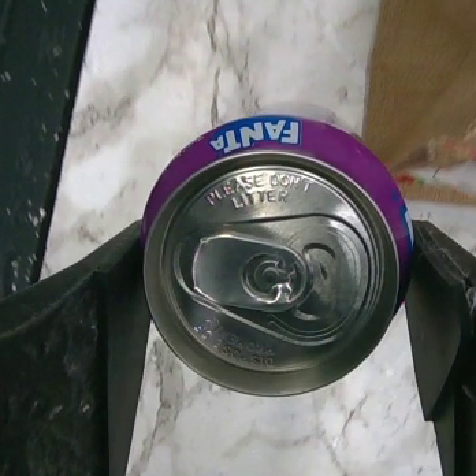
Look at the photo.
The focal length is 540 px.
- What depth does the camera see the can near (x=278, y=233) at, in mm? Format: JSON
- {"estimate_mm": 112}
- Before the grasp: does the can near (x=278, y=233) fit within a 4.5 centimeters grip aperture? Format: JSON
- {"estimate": false}
